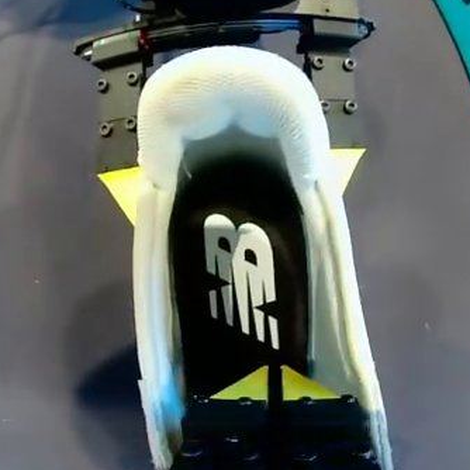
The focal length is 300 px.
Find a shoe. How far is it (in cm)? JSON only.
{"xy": [246, 284], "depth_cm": 12.1}
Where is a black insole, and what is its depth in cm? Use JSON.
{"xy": [239, 197], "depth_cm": 11.7}
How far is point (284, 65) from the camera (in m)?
0.052
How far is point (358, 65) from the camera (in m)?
0.190
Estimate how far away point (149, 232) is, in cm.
7.7
